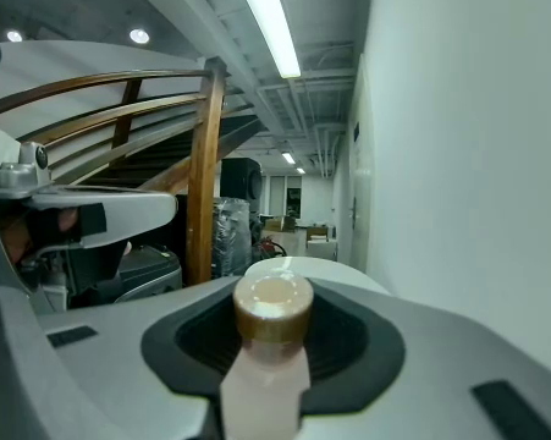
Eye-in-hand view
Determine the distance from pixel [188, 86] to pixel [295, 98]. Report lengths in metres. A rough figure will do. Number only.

1.9

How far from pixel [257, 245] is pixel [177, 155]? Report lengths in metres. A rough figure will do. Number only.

1.5

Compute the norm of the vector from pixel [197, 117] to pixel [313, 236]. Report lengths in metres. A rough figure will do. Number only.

4.0

